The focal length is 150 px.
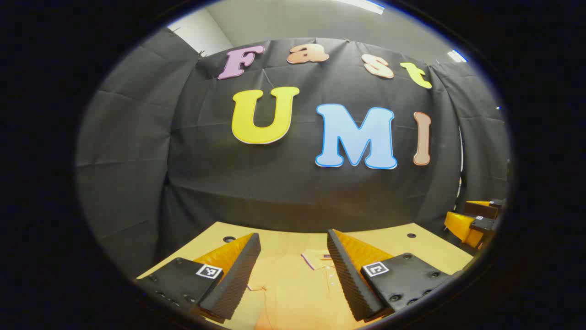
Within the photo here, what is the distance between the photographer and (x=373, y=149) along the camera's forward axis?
62.3cm

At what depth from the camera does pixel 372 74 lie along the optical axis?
61.7cm

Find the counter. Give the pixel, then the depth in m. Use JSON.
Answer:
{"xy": [398, 243], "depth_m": 0.480}

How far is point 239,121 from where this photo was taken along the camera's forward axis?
2.279ft

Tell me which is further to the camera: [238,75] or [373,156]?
[238,75]

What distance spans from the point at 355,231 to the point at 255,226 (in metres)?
0.525

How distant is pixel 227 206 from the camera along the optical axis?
2.239 feet

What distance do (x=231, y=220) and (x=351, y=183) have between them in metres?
0.650

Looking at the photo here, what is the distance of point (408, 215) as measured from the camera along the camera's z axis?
635 mm

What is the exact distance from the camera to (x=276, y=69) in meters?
0.719

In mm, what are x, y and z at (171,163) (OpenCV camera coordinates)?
(-790, -41, 708)

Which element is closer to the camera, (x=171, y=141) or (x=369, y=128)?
(x=369, y=128)

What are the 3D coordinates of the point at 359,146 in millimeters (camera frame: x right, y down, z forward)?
(308, -120, 633)

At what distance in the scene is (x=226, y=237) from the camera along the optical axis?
554 mm

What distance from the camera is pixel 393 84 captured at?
0.600 meters

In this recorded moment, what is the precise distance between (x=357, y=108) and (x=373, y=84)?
248mm

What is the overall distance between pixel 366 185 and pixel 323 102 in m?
0.512
